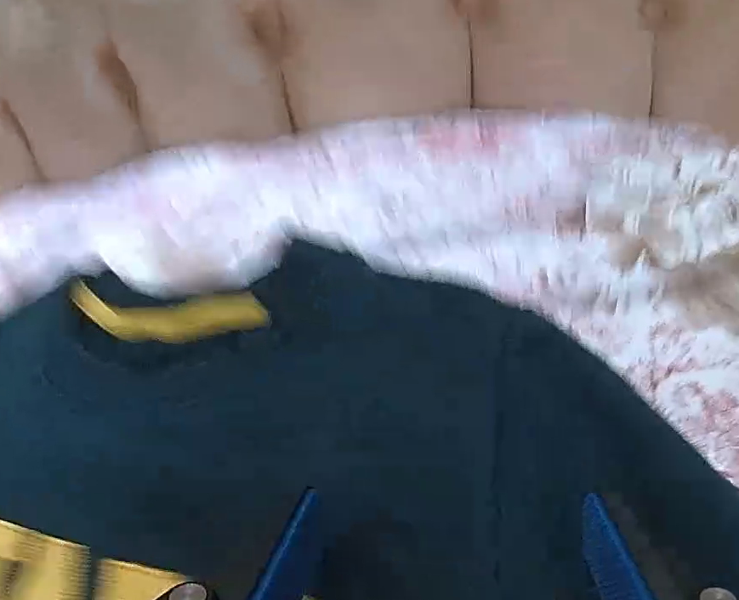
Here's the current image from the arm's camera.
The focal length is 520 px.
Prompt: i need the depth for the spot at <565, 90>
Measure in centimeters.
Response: Approximately 35.5 centimeters.

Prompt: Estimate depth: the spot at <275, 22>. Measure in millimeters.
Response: Approximately 323 millimeters.

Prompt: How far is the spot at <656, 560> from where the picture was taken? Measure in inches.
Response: Approximately 2.8 inches.

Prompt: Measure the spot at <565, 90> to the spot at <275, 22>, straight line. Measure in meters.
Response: Approximately 0.216 meters.

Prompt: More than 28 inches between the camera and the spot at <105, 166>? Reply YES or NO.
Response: NO.

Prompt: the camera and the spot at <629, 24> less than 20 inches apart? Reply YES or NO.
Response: YES.

